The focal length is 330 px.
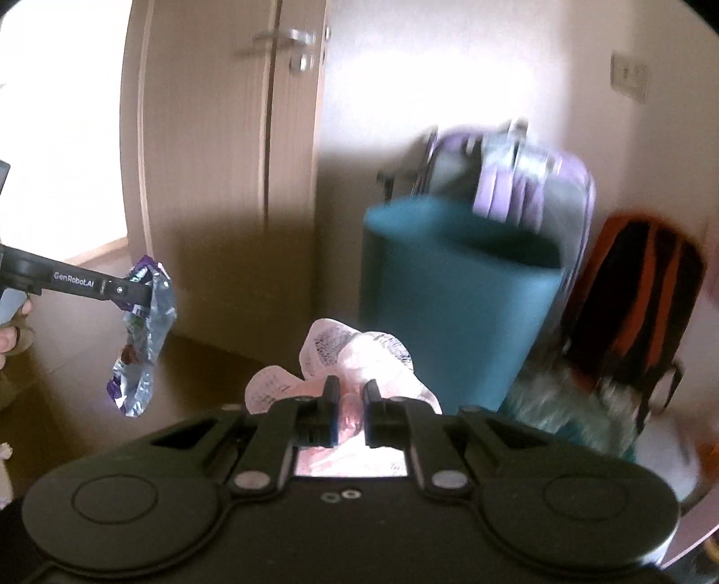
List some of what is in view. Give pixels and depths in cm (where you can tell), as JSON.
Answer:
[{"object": "pink plastic bag", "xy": [355, 360]}, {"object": "purple wrapper", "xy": [144, 342], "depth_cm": 28.7}]

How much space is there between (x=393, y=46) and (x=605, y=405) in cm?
91.1

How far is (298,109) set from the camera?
69.7cm

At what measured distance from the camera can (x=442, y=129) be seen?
0.661 m

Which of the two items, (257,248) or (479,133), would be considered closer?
(479,133)

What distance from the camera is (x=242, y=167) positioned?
81.1cm

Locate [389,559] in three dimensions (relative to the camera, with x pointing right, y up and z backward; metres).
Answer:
(0.005, -0.037, -0.038)

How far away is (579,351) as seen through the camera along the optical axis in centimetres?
54.8

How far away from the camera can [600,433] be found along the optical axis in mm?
441

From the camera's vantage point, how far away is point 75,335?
3.770ft

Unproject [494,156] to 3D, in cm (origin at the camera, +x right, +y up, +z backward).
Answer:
(22.1, 23.0, -44.8)

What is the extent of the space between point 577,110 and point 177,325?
1.422m

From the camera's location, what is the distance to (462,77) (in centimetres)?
58.1

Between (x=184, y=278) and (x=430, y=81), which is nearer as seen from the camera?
(x=430, y=81)

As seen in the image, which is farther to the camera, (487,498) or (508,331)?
(508,331)

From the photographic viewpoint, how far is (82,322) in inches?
48.80

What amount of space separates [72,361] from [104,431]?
47.0 cm

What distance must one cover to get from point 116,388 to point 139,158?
947 millimetres
